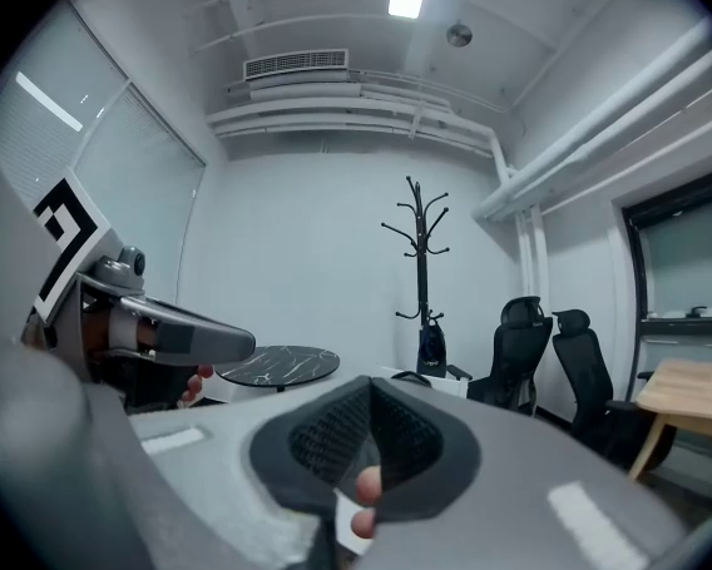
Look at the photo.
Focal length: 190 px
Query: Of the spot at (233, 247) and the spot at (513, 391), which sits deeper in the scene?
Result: The spot at (233, 247).
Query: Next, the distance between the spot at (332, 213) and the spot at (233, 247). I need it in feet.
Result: 3.3 ft.
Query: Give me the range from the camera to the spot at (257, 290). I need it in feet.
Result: 5.3 ft.
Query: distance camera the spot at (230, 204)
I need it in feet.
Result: 5.6 ft.
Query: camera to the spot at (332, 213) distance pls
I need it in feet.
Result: 5.6 ft.
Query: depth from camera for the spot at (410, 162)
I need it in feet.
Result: 5.8 ft.
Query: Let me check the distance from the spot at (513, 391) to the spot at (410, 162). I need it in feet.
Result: 7.3 ft.
